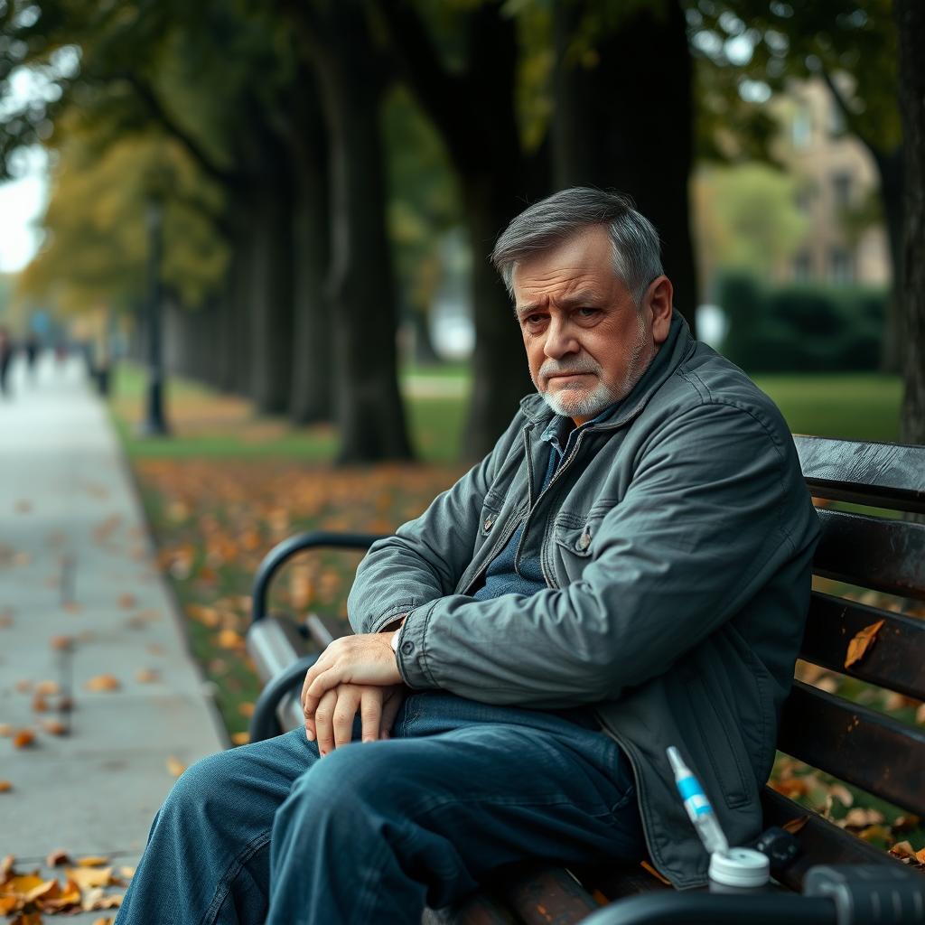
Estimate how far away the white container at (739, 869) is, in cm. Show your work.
Opposite edges: (708, 869), (769, 869)
Real span across the line of sight ≈ 9.2 cm
Apparent span = 769 - 708 = 61 px
Focal length ≈ 1430 px
Distance from the camera = focal length · real span / apparent span = 1430 · 9.2 / 61 = 215.7 cm
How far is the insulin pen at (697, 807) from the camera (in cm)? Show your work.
Opposite edges: (669, 747), (720, 853)
Real span across the line of sight ≈ 18.4 cm
Apparent span = √((720 - 669)² + (853 - 747)²) = 118 px
Distance from the camera = focal length · real span / apparent span = 1430 · 18.4 / 118 = 223.0 cm
